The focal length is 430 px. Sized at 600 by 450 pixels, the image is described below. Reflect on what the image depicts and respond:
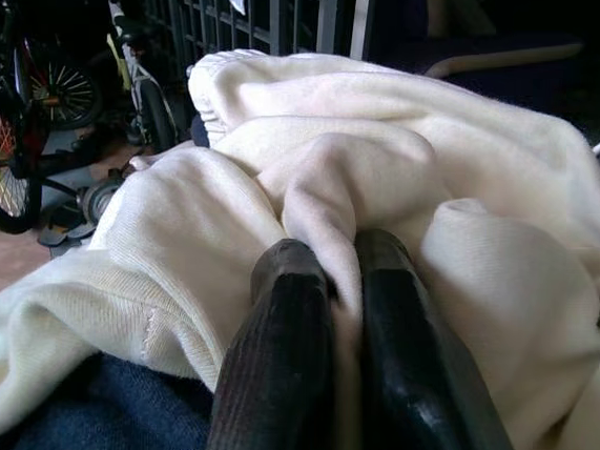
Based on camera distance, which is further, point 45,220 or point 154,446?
point 45,220

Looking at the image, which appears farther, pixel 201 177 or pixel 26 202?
pixel 26 202

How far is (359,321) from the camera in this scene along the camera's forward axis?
68 mm

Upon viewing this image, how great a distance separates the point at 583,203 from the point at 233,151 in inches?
3.65

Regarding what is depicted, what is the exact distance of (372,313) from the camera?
6.6cm

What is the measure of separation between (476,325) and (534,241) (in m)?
0.021

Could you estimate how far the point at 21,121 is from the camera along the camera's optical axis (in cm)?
131.9

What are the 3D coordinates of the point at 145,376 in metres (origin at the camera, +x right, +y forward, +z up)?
(-0.035, 0.096, -0.034)

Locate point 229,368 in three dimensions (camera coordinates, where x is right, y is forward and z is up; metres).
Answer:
(-0.010, 0.060, -0.020)

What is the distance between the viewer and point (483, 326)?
3.04 inches

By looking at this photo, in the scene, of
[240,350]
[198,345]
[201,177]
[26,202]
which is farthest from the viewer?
[26,202]

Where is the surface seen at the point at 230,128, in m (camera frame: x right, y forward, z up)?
(-0.023, 0.141, 0.032)

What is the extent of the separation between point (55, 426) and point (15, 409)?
11 millimetres

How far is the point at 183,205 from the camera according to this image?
0.347ft

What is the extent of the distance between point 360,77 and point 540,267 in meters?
0.076

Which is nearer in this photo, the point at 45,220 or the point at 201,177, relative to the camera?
the point at 201,177

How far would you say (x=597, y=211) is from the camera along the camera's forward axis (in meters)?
0.103

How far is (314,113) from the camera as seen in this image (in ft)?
0.429

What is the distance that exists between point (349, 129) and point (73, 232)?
1.385 meters

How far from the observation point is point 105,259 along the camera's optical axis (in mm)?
95

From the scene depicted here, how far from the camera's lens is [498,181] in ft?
0.377

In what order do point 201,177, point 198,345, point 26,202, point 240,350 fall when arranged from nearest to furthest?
point 240,350 < point 198,345 < point 201,177 < point 26,202
